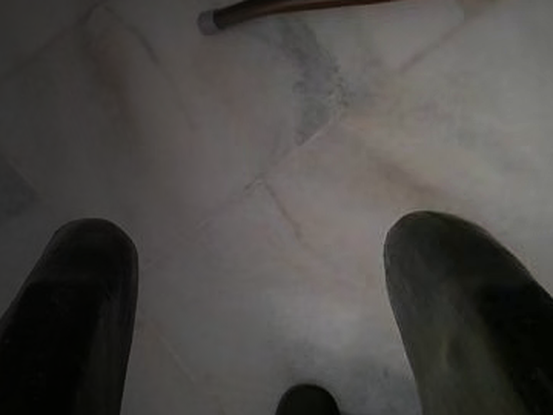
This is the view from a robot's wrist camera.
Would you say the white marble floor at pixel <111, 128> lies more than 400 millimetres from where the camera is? yep
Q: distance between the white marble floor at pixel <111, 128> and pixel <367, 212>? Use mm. 286
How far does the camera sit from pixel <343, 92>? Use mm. 687
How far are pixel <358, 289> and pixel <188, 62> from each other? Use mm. 302
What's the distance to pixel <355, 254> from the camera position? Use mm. 659
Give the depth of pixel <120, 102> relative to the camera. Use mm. 676
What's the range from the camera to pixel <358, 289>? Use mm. 652
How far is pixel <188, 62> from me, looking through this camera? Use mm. 686
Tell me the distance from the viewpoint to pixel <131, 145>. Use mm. 668
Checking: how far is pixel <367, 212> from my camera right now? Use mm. 667
